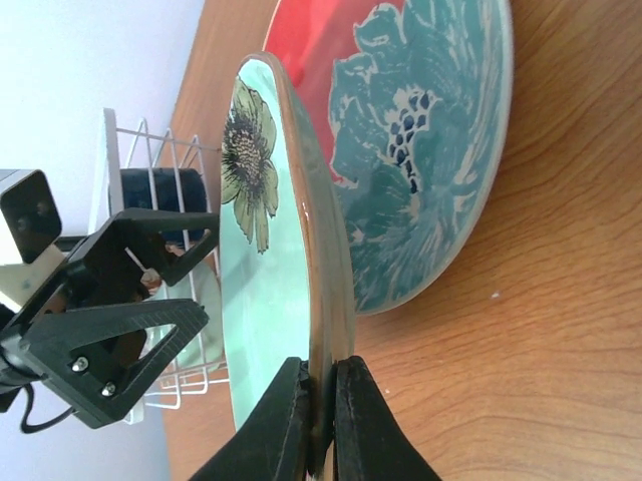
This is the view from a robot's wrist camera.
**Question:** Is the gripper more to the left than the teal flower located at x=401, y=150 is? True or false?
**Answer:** true

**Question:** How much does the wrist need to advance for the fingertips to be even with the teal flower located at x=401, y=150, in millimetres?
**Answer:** 126

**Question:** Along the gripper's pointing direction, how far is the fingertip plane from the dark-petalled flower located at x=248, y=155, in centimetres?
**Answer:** 12.5

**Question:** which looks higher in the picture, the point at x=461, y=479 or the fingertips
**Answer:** the fingertips

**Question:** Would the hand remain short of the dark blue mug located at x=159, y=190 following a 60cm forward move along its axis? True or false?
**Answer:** false

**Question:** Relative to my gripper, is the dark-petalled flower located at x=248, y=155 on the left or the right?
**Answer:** left

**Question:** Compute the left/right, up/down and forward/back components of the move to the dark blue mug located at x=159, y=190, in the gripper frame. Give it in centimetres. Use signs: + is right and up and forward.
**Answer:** [-17.1, -7.0, 30.6]

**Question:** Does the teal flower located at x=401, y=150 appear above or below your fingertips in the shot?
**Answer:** above

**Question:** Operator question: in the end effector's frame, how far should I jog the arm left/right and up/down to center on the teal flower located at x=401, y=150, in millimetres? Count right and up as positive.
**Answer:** [38, 21]

